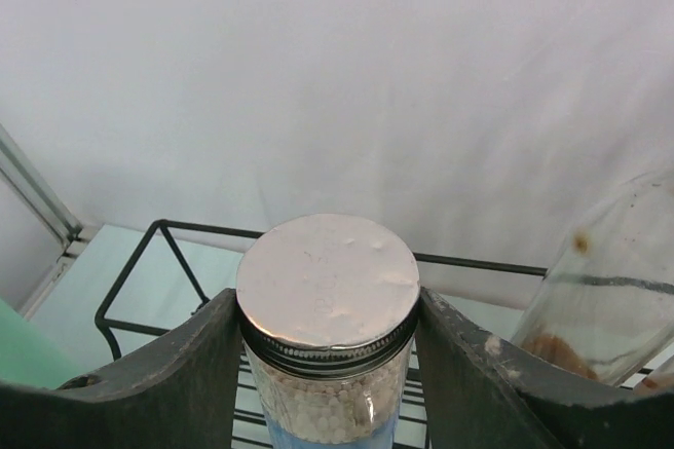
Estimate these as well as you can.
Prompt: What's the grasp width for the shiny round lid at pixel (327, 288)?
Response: around 5.2 cm

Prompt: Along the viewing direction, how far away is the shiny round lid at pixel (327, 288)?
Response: around 13.1 cm

